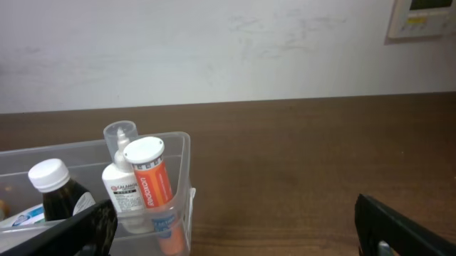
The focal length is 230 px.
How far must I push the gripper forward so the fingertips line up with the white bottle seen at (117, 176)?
About 11.8 centimetres.

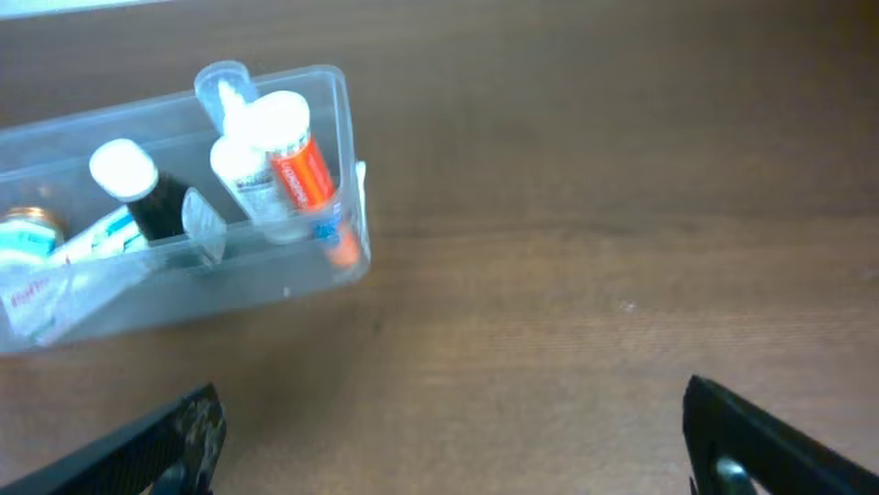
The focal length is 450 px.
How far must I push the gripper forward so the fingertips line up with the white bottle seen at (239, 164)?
About 20.1 centimetres.

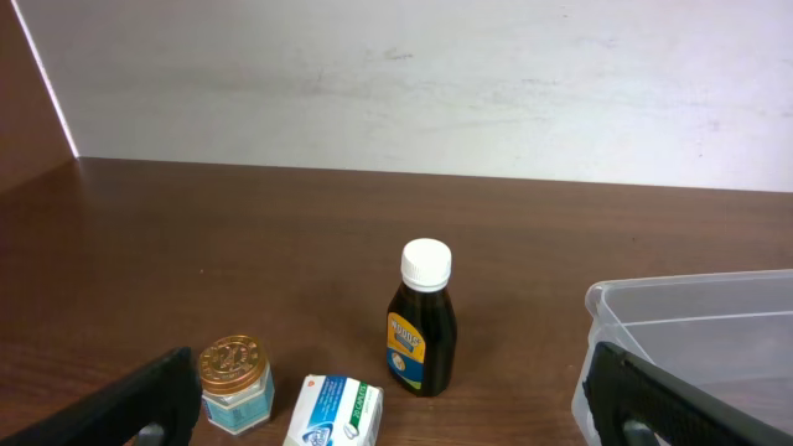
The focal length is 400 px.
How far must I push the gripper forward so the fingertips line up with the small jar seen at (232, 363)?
About 10.9 centimetres.

